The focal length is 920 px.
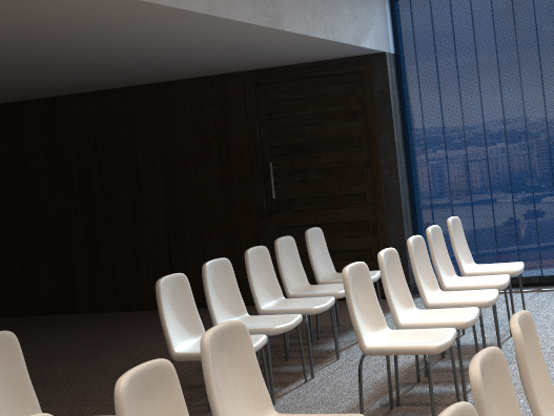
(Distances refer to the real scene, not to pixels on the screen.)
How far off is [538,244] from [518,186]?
588mm

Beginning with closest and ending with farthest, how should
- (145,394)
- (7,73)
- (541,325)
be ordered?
(145,394)
(541,325)
(7,73)

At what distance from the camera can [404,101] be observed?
363 inches

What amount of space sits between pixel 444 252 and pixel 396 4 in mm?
3192

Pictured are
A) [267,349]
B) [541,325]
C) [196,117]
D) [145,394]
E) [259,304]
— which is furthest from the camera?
[196,117]

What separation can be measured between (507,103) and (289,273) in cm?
296

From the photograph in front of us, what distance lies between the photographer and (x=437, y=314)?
5.81 metres

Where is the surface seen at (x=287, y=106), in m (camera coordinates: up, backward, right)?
(1.05, -9.53, 0.11)

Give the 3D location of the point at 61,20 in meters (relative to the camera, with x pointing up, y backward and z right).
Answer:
(1.09, -5.38, -1.24)

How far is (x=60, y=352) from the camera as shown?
8.59 metres

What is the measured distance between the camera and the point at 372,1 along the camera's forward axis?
28.7 ft

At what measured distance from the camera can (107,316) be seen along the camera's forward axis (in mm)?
10312

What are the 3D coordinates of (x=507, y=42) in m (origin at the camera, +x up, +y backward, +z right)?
(1.61, -8.75, 2.25)

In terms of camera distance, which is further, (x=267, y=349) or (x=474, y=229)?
(x=474, y=229)

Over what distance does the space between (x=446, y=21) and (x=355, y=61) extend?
993mm

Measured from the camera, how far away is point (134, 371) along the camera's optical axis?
322 cm

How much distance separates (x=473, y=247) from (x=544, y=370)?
573 centimetres

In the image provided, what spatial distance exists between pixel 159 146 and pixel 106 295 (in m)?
1.79

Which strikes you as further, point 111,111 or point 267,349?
point 111,111

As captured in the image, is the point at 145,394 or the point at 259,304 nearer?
the point at 145,394

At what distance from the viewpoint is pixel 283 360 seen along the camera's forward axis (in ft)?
23.5

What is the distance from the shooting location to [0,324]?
35.1ft

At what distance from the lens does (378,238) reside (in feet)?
30.4
